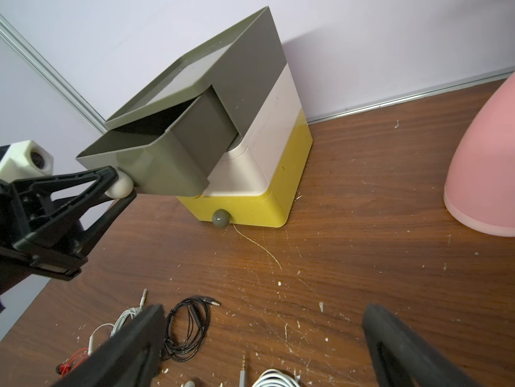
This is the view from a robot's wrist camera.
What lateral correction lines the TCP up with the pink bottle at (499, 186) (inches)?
For the pink bottle at (499, 186): 7.9 in right.
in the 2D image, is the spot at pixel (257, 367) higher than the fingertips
No.
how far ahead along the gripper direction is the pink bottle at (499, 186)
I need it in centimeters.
10.3 cm in the pointing direction.
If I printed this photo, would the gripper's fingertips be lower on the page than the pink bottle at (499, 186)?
Yes.
